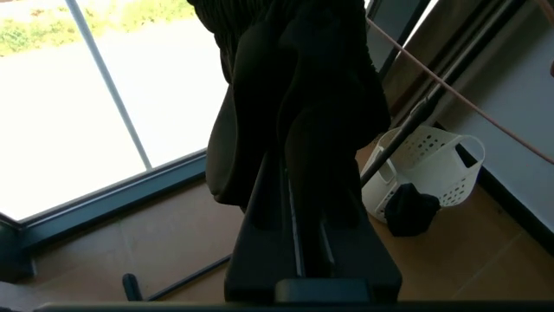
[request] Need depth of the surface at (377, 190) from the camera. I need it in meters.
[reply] The depth is 1.164 meters.
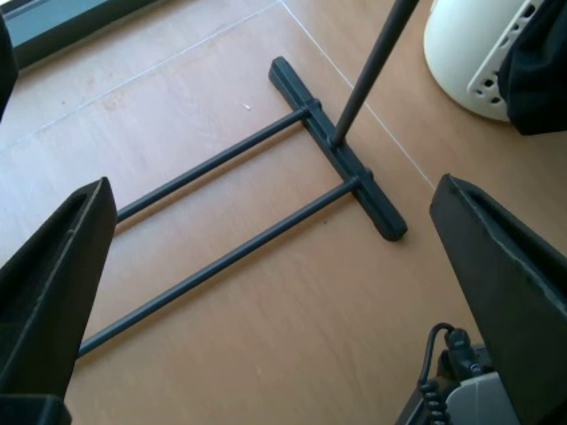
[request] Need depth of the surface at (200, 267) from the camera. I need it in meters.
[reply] The depth is 0.737 meters.
